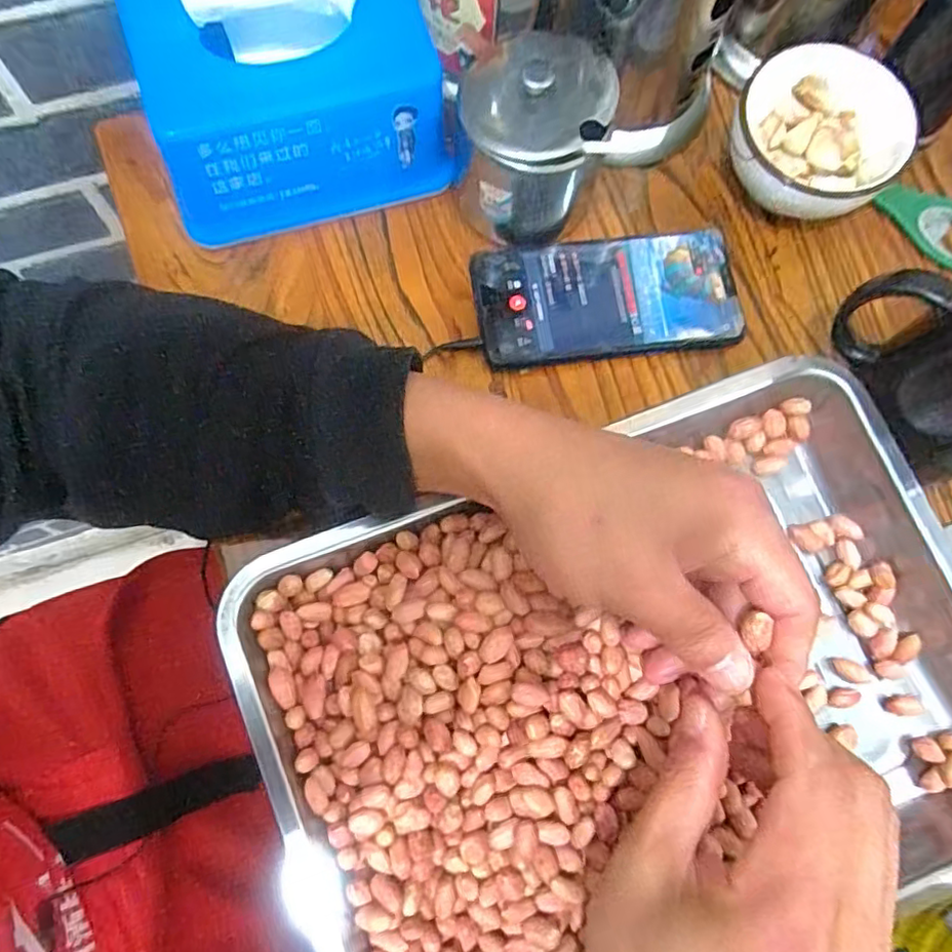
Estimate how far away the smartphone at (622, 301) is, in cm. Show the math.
Opposite edges: (475, 314), (734, 283)
Real span across the line of sight ≈ 15.2 cm
Span in pixels = sqrt((734 - 475)^2 + (314 - 283)^2) = 261 px
Focal length ≈ 620 px
Depth = focal length * real span / span in pixels = 620 * 15.2 / 261 = 36.1 cm
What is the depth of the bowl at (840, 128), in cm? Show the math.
Opposite edges: (730, 131), (919, 131)
Real span across the line of sight ≈ 11.4 cm
Span in pixels = 919 - 730 = 189 px
Depth = focal length * real span / span in pixels = 620 * 11.4 / 189 = 37.4 cm
